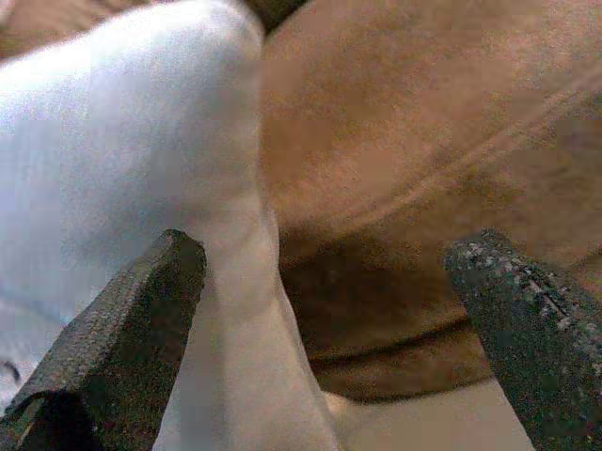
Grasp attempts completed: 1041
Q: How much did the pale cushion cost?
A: Can't tell from the photo.
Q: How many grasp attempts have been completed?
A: 1041 grasp attempts have been completed.
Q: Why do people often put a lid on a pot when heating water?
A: A lid traps heat, so the water boils faster.
Q: quick q: the sofa at <405, 141> under 300 mm from the cam?
A: yes
Q: How far into the scene is the point at <160, 303>, counting from the camera (millimeters)? Just the number.
A: 75
Q: From where the camera sits, does the point at <113, 159> lie nearer than the point at <392, 44>?
A: yes
Q: Tell me if the point at <486, 320> is nearer to the camera than 100 mm.
A: yes
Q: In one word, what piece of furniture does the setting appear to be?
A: Sofa
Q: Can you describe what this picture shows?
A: A close-up view of a pale cushion resting against brown, suede-like upholstery, with two dark, rough-textured gripper fingers reaching in from the lower edges.
